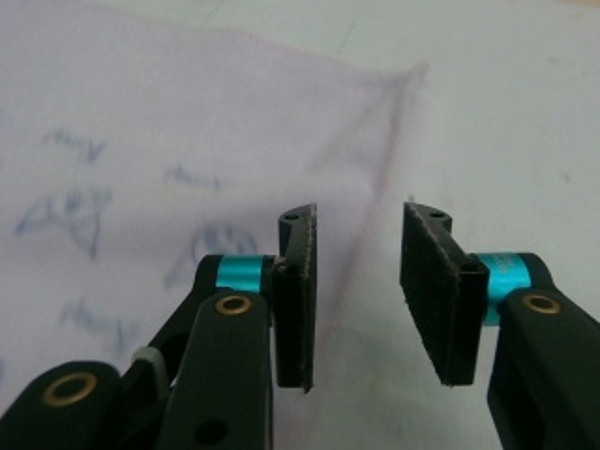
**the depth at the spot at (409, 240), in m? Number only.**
0.098

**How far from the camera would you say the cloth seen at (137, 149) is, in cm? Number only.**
16.3

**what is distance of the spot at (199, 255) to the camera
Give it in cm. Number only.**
13.6

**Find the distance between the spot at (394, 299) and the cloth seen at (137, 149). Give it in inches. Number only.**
4.5

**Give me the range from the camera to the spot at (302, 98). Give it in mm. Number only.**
171

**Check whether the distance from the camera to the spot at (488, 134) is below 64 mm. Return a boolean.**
false

